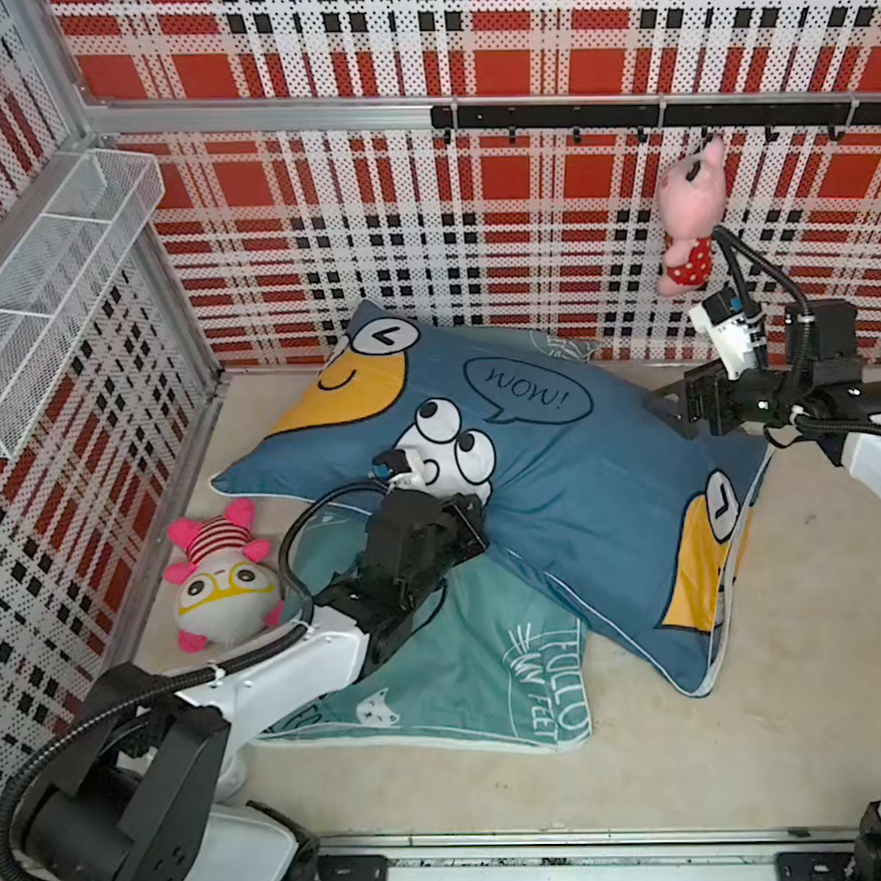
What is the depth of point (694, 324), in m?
0.786
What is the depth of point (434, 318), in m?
1.230
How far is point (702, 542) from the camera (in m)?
0.891
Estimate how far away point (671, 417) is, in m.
0.801
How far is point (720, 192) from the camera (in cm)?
94.5
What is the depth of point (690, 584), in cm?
86.7
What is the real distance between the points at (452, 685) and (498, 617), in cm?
9.8
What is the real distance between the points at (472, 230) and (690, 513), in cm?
52.4
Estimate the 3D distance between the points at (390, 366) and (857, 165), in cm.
68.5
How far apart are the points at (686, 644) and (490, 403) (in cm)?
37.0
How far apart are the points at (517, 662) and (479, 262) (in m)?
0.606
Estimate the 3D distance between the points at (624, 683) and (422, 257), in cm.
68.3
